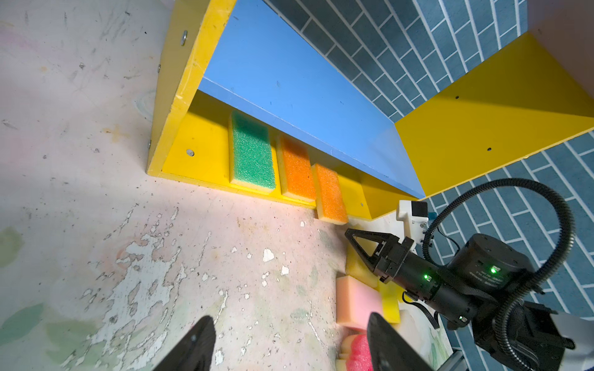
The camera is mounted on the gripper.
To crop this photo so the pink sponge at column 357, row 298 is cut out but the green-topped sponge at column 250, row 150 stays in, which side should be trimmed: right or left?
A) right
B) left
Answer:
A) right
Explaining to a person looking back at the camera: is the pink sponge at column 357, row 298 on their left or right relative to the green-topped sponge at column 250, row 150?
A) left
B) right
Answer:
A) left
